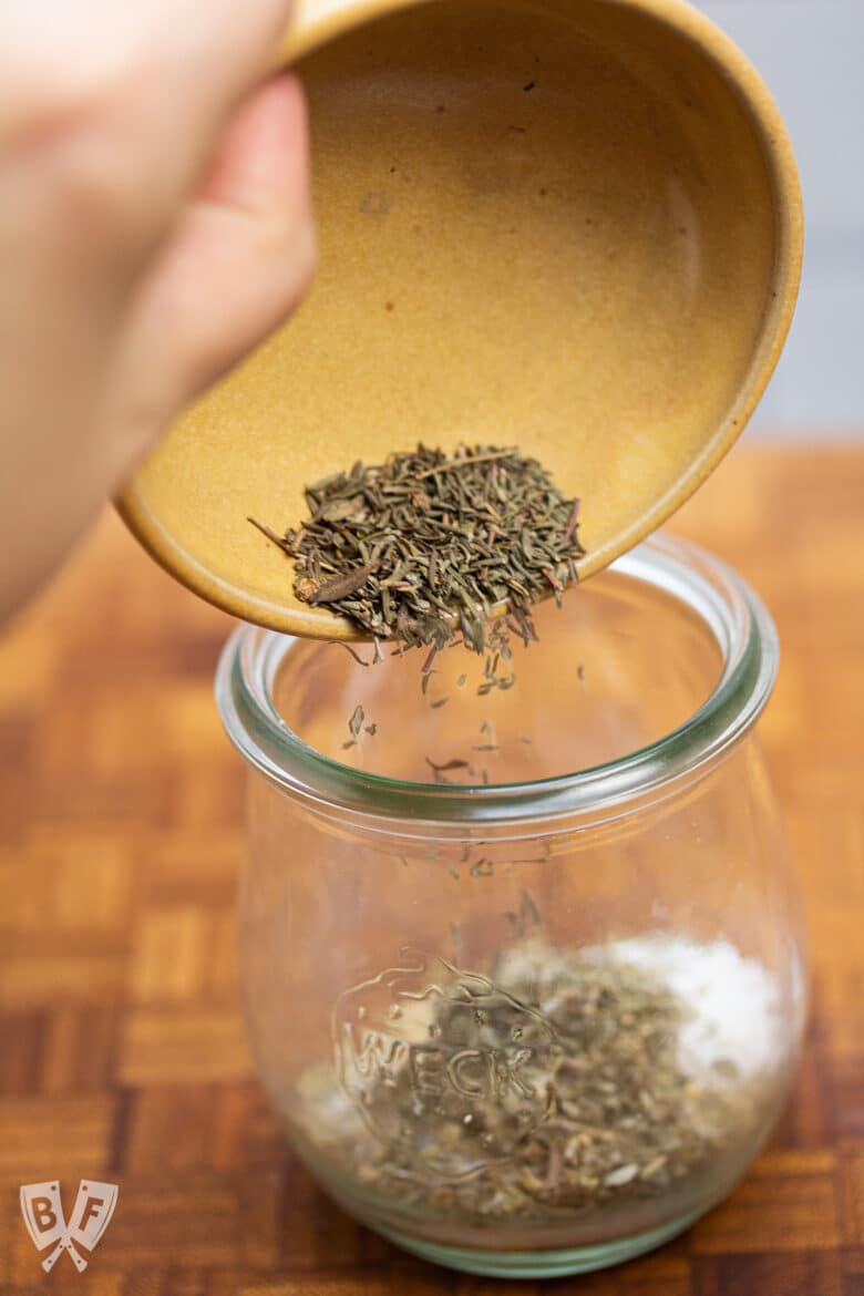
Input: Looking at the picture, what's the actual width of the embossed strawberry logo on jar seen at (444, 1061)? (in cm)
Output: 2.9
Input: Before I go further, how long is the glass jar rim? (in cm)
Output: 6.5
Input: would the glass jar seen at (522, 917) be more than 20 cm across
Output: no
